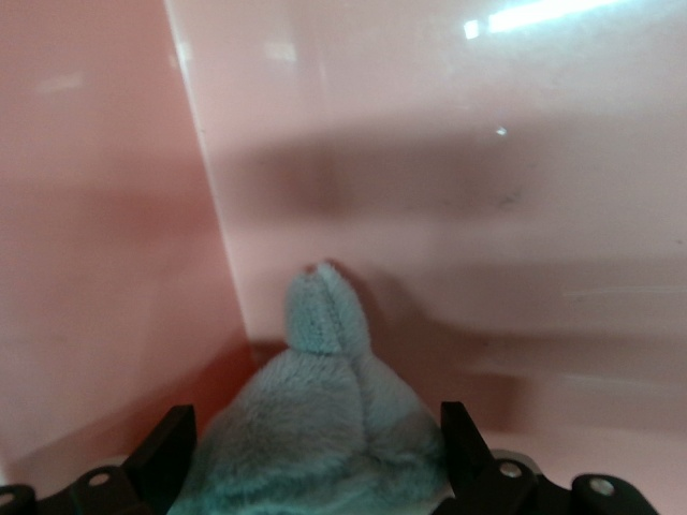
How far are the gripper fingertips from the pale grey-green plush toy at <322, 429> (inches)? 1.4
